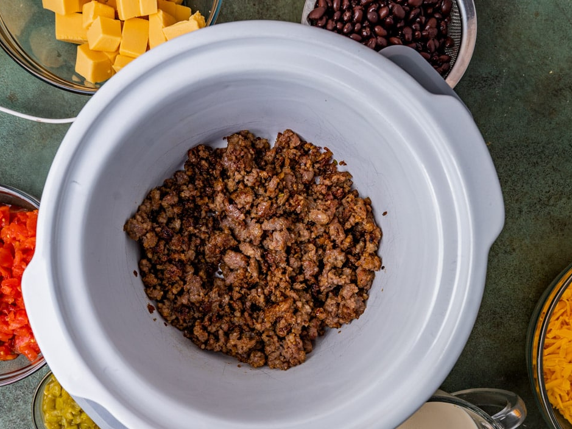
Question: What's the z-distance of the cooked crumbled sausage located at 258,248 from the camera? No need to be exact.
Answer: 38 centimetres.

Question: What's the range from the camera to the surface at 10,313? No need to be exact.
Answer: 43 centimetres.

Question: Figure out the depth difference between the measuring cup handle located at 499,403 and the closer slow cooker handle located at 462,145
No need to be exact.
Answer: 12 centimetres.

